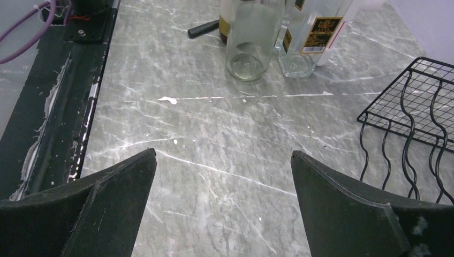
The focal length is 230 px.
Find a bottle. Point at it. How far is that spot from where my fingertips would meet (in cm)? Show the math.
Where the fingertips would meet: at (222, 156), depth ≈ 14.9 cm
Bottle: at (317, 14), depth ≈ 34.5 cm
Forward = object depth - fingertip depth = 34.5 - 14.9 = 19.6 cm
Right of the fingertips ≈ 13.5 cm
Down from the fingertips ≈ -18.7 cm
Total distance = √(forward² + right² + down²) = √(19.6² + 13.5² + (-18.7)²) = 30.3 cm
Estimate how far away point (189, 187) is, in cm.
33.6
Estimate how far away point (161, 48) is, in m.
0.471
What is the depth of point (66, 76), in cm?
41.4
